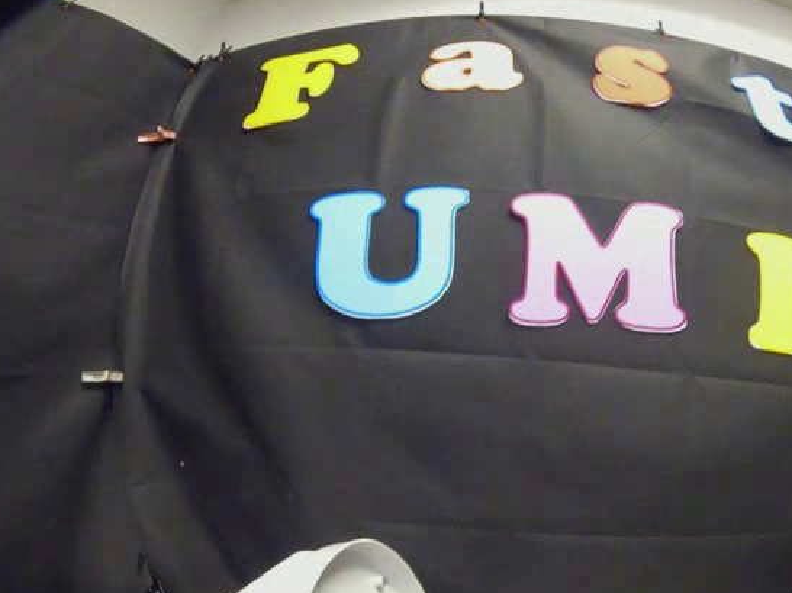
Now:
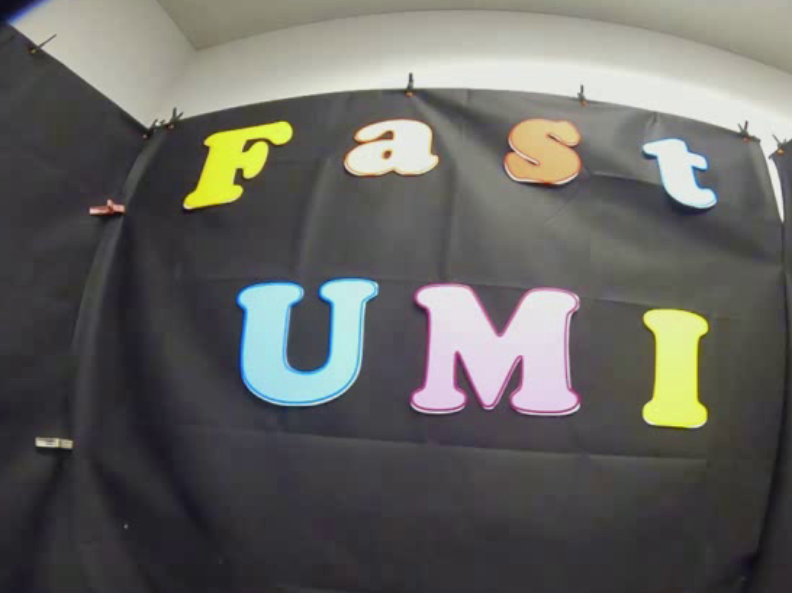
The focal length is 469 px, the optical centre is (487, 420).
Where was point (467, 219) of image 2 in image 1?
[560, 134]
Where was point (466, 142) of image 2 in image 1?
[550, 64]
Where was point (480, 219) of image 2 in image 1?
[573, 134]
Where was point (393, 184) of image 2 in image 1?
[477, 99]
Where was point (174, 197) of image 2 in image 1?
[232, 120]
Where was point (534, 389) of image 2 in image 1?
[640, 304]
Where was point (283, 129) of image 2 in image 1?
[349, 51]
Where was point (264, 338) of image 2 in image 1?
[342, 249]
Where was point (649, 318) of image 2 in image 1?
[752, 240]
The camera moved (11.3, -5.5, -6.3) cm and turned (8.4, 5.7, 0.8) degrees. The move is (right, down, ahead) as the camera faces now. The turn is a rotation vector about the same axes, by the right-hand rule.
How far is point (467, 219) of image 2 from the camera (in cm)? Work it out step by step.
In image 1: (560, 134)
Lens distortion: too large to triangulate
Estimated depth ≈ 101.2 cm
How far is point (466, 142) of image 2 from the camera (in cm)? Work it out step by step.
In image 1: (550, 64)
Lens distortion: too large to triangulate
Estimated depth ≈ 102.6 cm
